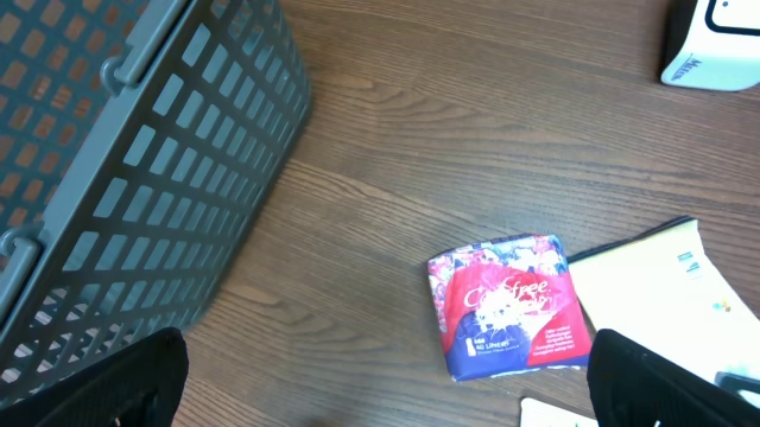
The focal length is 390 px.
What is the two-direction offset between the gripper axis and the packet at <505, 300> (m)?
0.11 m right, 0.15 m down.

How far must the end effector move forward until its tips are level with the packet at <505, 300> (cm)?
~21 cm.

